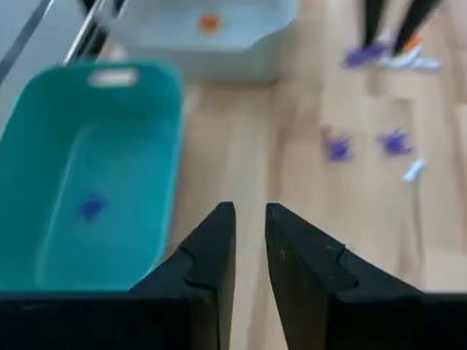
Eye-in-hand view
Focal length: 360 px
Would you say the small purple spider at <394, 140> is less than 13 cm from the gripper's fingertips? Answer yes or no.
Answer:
no
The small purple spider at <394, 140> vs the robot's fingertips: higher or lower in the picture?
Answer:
higher
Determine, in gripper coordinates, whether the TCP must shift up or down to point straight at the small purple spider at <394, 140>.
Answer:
down
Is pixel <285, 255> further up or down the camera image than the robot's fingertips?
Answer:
down
